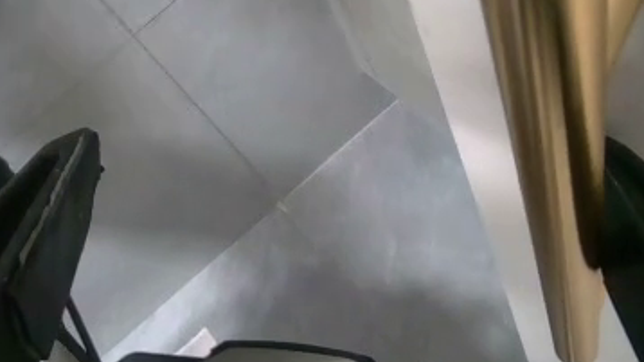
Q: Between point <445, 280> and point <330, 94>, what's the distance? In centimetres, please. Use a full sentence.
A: The real-world distance between point <445, 280> and point <330, 94> is approximately 32 cm.
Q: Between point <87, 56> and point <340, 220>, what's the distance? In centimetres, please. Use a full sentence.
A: The real-world distance between point <87, 56> and point <340, 220> is approximately 50 cm.
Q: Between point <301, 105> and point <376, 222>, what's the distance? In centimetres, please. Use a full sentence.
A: The real-world distance between point <301, 105> and point <376, 222> is approximately 24 cm.
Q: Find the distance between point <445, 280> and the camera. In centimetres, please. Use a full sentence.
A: Measured from the camera, point <445, 280> is 87 cm away.
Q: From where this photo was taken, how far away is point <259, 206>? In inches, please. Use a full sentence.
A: The distance between the lens and point <259, 206> is 36 in.
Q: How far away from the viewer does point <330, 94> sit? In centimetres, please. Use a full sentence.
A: Along the camera's viewing axis, point <330, 94> is 84 cm out.
